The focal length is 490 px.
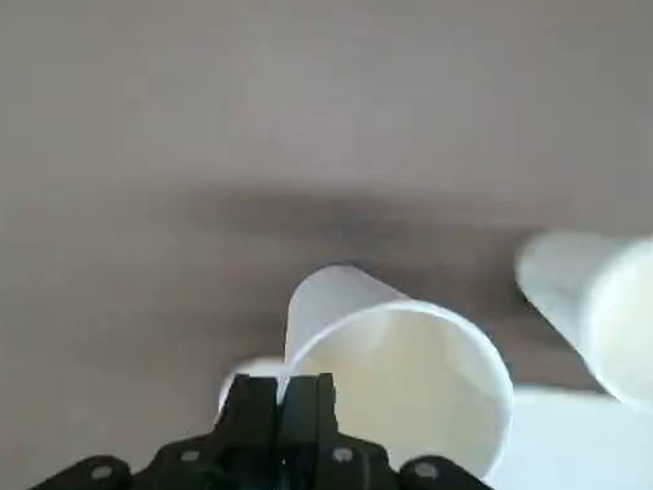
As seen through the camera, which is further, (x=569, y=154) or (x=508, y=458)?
(x=508, y=458)

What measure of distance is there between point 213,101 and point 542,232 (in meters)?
0.22

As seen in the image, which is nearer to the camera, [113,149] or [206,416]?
[113,149]

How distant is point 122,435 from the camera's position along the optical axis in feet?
1.07

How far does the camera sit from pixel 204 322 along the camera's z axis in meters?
0.31

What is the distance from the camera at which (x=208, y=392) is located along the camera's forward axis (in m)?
0.32

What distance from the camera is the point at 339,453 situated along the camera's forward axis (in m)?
0.10

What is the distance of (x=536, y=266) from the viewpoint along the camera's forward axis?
0.28 meters

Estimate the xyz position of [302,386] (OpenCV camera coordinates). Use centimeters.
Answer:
(-0.7, 4.0, 13.8)

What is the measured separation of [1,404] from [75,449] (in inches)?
2.27

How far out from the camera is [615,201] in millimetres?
305

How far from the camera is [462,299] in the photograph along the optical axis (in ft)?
1.03

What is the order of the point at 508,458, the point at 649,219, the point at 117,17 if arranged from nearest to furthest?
the point at 117,17 → the point at 649,219 → the point at 508,458

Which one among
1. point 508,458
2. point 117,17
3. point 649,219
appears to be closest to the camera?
point 117,17

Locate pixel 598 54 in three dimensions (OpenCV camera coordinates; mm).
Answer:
(159, -112, 290)

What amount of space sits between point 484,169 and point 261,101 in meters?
0.14

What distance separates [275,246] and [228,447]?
0.673ft

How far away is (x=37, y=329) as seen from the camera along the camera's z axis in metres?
0.31

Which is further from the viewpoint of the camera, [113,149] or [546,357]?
[546,357]

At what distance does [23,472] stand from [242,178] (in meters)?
0.25

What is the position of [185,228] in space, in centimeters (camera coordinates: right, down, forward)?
(-8.8, -1.0, 30.4)

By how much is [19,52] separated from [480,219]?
0.29 m

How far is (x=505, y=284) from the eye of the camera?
0.31 meters
